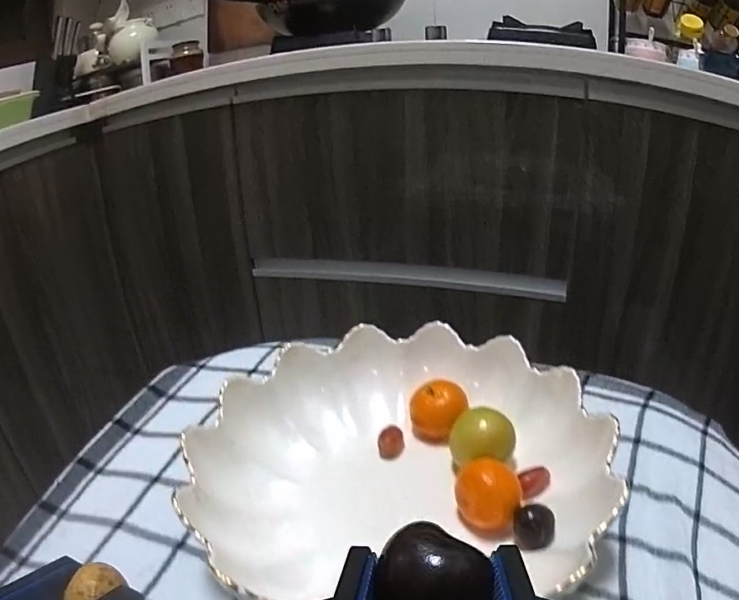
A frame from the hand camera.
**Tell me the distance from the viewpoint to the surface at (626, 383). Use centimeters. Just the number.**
44.4

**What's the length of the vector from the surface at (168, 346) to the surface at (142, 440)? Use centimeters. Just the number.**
80.2

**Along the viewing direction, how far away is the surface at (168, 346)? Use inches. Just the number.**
46.0

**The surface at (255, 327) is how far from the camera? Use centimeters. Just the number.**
105.8

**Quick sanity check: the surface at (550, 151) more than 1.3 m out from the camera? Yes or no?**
no

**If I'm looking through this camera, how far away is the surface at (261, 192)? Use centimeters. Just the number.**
92.3

